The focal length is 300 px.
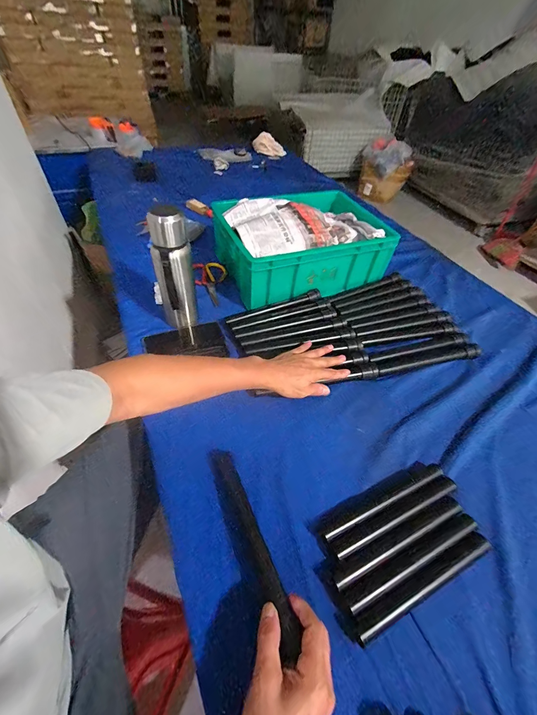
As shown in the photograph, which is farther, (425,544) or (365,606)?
(425,544)

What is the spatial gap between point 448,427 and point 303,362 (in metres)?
0.290

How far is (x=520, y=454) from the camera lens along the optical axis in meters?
0.524

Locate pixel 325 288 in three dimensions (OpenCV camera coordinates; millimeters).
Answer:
(144, -175, 755)

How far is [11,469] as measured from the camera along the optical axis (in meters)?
0.228

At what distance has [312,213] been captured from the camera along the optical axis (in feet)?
2.486

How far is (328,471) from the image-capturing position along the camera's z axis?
1.574ft

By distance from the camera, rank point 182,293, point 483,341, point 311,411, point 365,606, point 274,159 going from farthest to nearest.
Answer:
1. point 274,159
2. point 483,341
3. point 182,293
4. point 311,411
5. point 365,606

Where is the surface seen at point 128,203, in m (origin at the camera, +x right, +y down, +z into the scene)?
(-0.546, -0.601, 1.159)

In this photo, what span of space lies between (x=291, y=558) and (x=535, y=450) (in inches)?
18.77

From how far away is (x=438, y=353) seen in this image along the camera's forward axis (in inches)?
25.23

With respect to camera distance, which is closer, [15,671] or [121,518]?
[15,671]

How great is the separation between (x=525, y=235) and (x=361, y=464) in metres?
2.549

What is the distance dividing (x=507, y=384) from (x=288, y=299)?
0.492 meters

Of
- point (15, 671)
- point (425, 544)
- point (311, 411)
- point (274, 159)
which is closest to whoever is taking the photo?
point (15, 671)

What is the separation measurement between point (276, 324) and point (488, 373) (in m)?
0.460

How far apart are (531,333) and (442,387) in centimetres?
33.0

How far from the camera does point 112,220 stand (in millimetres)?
1166

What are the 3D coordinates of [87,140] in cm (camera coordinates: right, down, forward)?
(-85.2, -102.1, 139.9)

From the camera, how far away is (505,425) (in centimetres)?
55.0

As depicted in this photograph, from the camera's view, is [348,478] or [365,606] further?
[348,478]

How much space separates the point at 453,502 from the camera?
438 mm

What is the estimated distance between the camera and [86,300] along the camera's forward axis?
52.29 inches
